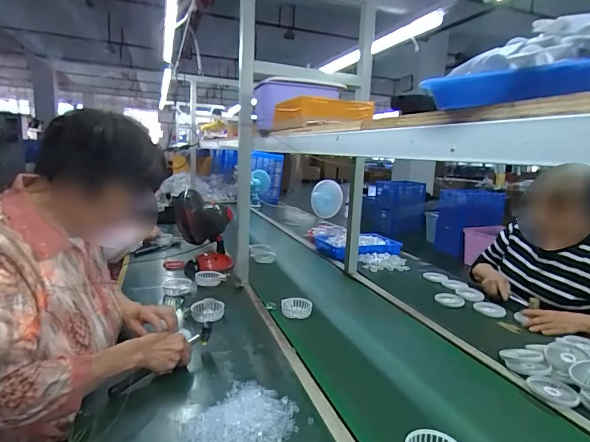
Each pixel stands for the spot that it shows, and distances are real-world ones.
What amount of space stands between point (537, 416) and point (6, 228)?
42.12 inches

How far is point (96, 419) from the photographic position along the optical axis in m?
0.671

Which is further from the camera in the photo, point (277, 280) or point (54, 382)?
point (277, 280)

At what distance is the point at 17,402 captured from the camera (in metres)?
0.581

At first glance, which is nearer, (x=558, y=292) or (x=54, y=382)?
(x=54, y=382)

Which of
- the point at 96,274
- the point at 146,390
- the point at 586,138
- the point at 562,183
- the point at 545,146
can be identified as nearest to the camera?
the point at 586,138

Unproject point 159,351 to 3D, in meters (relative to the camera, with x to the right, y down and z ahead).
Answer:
(-0.274, 0.264, 0.757)

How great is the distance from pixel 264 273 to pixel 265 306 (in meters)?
0.546

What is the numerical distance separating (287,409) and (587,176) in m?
1.169

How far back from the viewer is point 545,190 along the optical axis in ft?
4.289

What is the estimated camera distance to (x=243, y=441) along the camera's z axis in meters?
0.594

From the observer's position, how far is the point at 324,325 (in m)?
1.071

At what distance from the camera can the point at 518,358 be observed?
0.875 meters

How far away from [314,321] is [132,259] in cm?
96.0

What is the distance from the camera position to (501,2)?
1.121 metres

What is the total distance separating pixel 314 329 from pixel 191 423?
496 mm

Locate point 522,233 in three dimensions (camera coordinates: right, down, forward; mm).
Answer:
(917, 52, 1503)

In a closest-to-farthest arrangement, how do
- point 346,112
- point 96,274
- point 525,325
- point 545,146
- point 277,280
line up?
1. point 545,146
2. point 96,274
3. point 346,112
4. point 525,325
5. point 277,280

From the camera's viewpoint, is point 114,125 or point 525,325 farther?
point 525,325

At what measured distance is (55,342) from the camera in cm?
69.6

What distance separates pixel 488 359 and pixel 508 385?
89 millimetres

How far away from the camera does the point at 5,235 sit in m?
0.647

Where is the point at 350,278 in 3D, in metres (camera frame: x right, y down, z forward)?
(0.237, 0.245, 1.593)
